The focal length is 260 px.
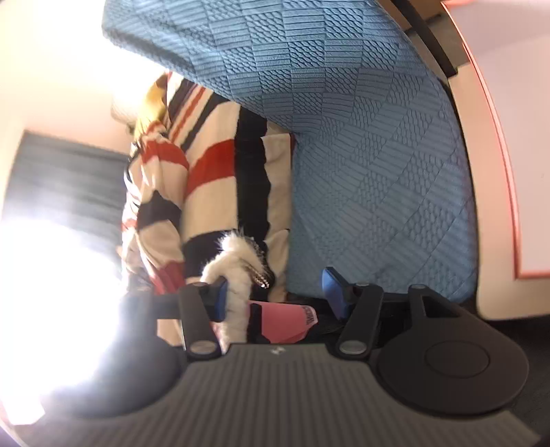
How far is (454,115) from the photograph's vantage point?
0.970 ft

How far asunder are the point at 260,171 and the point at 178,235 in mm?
244

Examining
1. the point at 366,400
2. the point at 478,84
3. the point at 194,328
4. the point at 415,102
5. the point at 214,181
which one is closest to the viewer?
the point at 366,400

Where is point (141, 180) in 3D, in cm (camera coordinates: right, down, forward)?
(-39.7, -11.2, 65.0)

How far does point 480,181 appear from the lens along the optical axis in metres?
0.256

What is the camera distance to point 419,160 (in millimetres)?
338

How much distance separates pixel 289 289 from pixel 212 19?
21.09 inches

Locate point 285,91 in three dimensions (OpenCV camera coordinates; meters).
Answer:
(0.013, -0.255, 0.464)

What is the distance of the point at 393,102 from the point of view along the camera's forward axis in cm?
39.2

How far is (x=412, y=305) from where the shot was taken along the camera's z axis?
2.80 inches

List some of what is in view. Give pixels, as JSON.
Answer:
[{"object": "printed label", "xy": [285, 321]}]

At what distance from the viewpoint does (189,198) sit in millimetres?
582

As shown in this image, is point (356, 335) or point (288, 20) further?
point (288, 20)

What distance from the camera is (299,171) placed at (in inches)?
22.51

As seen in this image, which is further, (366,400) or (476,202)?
(476,202)

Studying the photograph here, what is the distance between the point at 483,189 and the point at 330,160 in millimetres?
307

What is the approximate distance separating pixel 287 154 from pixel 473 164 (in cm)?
39.6

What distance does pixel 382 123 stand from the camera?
1.338ft
